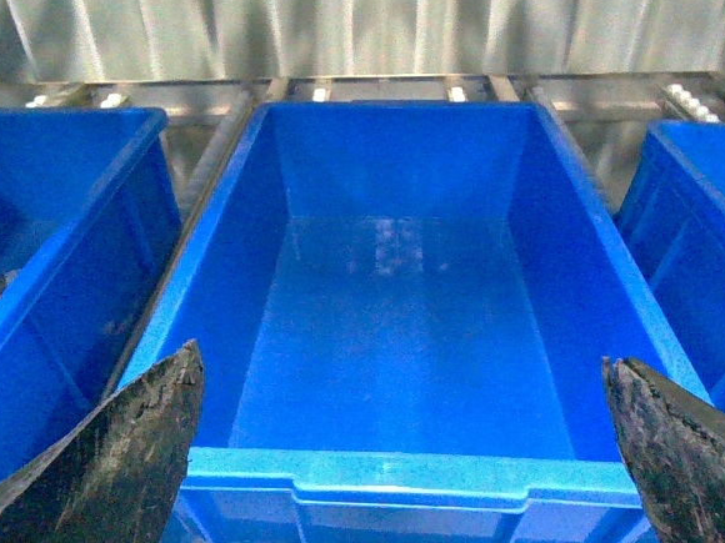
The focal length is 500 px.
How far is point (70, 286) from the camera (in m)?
0.433
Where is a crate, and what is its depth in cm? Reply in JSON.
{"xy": [405, 285], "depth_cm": 63.9}
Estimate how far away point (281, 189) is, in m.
0.713
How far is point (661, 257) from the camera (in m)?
0.515
